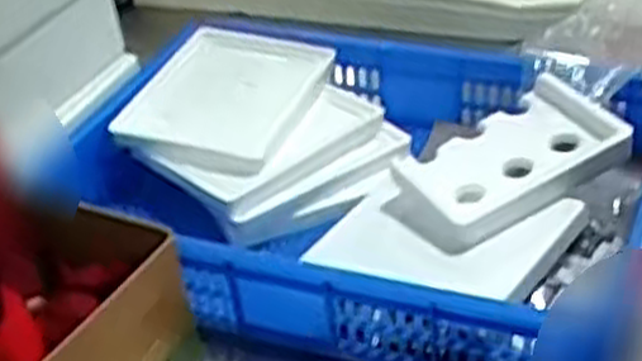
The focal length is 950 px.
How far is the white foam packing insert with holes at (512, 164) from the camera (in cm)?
85.3
